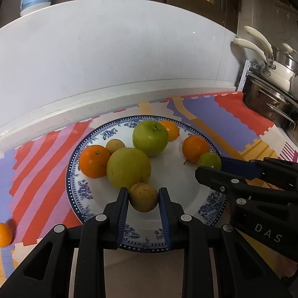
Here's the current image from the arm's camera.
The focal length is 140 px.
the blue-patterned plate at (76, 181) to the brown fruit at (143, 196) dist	4 inches
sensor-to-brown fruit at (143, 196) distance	4 inches
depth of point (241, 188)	3 inches
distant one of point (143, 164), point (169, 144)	Point (169, 144)
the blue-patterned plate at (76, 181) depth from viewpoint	6 inches
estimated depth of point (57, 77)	7 inches
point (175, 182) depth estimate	7 inches
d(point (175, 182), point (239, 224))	4 inches
